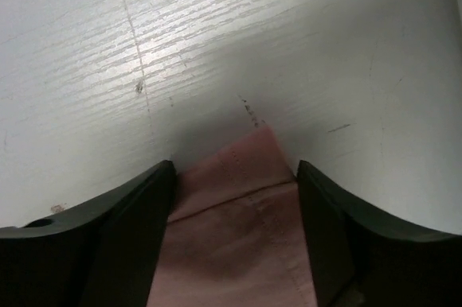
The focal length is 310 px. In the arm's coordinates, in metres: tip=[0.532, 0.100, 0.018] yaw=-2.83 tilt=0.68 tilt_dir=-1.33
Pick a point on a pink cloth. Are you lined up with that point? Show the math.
Pink cloth: pixel (233, 262)
Going straight down, the gripper lands at: (235, 167)
Gap right in the picture ≈ -0.001 m
Gap up in the picture ≈ -0.052 m
Picture right, in the arm's axes = (cos(yaw), sin(yaw)) = (cos(-2.83), sin(-2.83)) = (-0.952, -0.307)
Picture up, in the arm's axes = (-sin(yaw), cos(yaw)) = (0.307, -0.952)
Move = gap right × picture right + gap up × picture up = -0.001 × (-0.952, -0.307) + (-0.052) × (0.307, -0.952) = (-0.015, 0.050) m
New position = tip + move = (0.532, 0.100) + (-0.015, 0.050) = (0.517, 0.150) m
Length of the move = √((-0.015)² + 0.050²) = 0.052 m
Lined up (within 0.02 m)? 0.052 ≥ 0.02, so no
